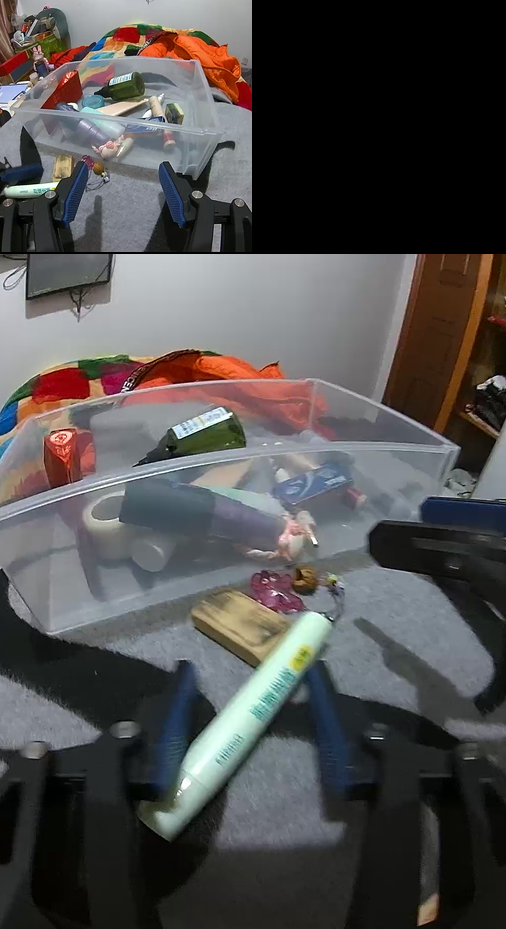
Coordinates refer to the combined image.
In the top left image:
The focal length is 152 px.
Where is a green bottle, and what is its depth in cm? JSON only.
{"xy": [125, 86], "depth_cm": 23.5}
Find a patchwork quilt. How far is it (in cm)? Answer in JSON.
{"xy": [125, 36], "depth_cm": 72.6}
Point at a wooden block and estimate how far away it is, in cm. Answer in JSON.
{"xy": [63, 166], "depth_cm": 17.0}
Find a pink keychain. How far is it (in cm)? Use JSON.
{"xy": [91, 162], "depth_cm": 17.9}
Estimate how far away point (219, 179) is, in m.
0.139
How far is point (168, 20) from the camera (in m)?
1.264
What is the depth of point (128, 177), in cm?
16.3
